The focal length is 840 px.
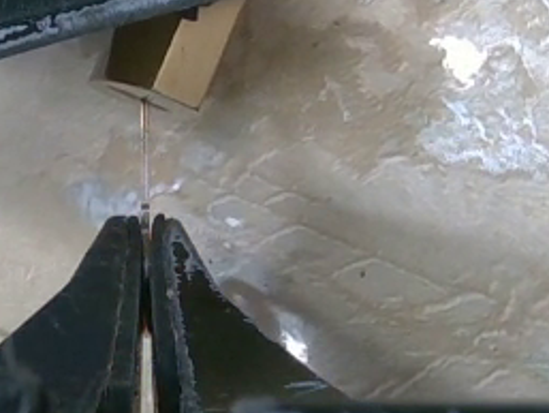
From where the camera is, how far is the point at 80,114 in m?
0.199

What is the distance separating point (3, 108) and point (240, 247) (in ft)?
0.254

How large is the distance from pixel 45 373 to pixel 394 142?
102mm

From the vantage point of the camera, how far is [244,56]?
182 mm

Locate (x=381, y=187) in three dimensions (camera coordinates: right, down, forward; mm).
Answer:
(20, -4, 167)

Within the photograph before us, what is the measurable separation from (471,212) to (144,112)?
0.248ft

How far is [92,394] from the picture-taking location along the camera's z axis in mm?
74

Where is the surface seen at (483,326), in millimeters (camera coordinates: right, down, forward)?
(37, 21, 158)

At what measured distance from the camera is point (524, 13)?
158 millimetres

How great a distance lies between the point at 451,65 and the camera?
163mm

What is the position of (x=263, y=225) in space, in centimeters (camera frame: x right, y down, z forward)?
(-0.3, 0.4, 17.7)

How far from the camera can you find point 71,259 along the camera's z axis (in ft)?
0.646

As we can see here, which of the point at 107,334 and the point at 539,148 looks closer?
the point at 107,334

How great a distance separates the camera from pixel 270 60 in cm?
17.9

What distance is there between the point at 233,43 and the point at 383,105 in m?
0.037

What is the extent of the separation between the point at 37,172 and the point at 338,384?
0.089 metres

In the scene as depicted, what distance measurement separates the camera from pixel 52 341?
8.9cm

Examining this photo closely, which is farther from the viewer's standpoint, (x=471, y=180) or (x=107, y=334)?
(x=471, y=180)

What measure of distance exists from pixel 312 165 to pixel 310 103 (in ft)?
0.042

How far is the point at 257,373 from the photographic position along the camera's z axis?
0.082m
